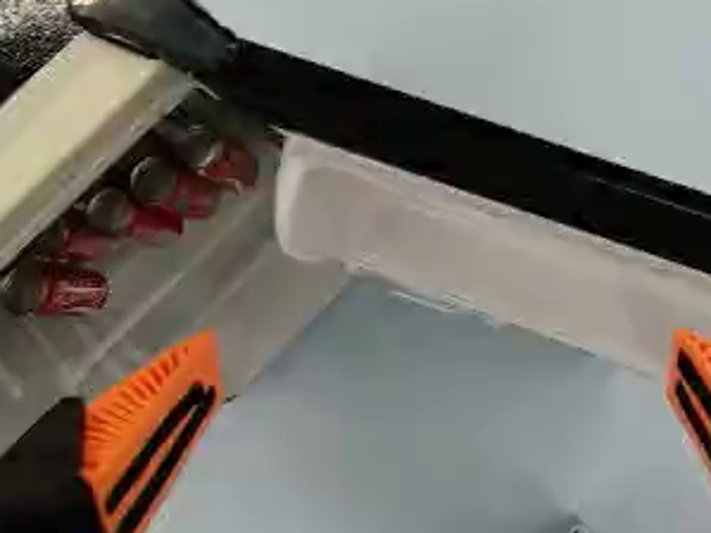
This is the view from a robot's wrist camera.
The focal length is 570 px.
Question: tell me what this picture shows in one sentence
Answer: a gripper with orange fingers is in front of what looks like a fridge, with a row of red cans along a shelf on the left.

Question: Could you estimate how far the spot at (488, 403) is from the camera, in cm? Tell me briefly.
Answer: Close to 103.0 cm.

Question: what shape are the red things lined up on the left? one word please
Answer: cylindrical

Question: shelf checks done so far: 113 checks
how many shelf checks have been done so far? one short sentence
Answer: 113 checks have been done so far.

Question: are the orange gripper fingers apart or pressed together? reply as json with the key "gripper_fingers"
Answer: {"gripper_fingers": "apart"}

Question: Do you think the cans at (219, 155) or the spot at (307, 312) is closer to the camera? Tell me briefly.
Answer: It's the cans at (219, 155).

